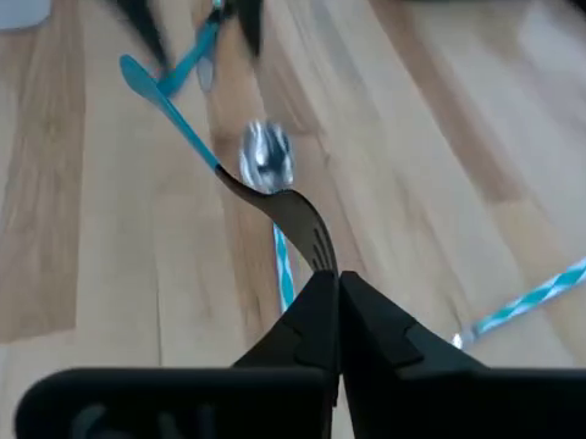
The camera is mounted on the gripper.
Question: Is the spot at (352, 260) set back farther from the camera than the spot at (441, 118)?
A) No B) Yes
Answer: A

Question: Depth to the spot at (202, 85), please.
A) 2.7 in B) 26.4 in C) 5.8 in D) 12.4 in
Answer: D

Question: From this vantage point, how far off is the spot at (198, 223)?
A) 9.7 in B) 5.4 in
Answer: A

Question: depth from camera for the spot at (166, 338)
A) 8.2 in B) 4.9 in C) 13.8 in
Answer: A

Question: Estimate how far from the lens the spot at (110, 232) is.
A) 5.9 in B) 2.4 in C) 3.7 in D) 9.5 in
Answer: D

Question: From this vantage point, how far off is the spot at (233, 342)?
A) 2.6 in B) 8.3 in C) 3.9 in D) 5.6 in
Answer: B

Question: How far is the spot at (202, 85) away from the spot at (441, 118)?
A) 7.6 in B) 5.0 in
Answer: A

